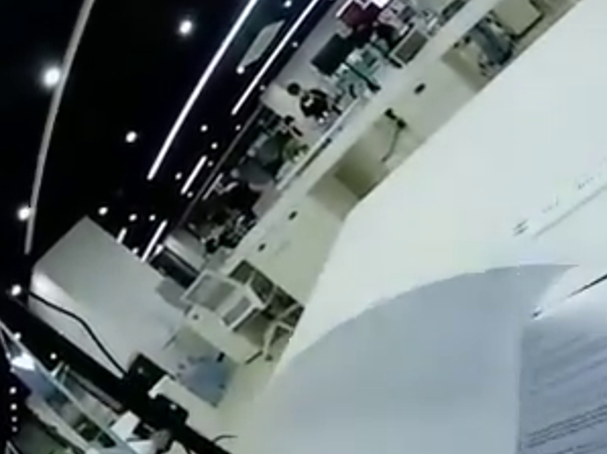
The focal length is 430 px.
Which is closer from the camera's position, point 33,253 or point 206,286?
point 206,286

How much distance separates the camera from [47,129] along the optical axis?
2.959 m

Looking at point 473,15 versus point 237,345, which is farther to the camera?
point 237,345

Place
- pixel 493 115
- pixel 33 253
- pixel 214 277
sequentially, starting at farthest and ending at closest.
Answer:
pixel 33 253
pixel 214 277
pixel 493 115

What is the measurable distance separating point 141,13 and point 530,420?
4.225 metres

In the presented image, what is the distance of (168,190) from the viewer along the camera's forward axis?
5494 millimetres

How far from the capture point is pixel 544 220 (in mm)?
369

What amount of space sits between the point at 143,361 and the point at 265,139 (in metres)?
3.169

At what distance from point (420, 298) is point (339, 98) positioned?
5.254 metres

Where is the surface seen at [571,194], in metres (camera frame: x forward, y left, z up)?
(0.356, -0.256, 0.044)

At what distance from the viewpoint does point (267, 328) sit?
11.273ft

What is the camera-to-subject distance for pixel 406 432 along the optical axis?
314 mm

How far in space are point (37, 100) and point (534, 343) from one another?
3731mm

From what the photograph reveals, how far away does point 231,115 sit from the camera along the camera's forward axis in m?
5.796

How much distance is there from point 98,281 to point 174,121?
223.9 cm

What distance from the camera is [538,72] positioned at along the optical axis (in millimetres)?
643

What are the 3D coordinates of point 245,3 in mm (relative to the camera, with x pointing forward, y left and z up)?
(4667, 582, 2730)

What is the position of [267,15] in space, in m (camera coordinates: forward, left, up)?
(5.609, 0.393, 3.043)

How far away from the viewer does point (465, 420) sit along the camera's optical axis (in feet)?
0.875

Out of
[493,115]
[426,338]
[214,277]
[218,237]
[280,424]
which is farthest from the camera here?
[218,237]

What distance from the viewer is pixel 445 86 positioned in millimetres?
2079

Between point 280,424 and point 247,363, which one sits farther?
point 247,363

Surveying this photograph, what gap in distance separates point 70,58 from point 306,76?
3.793 m
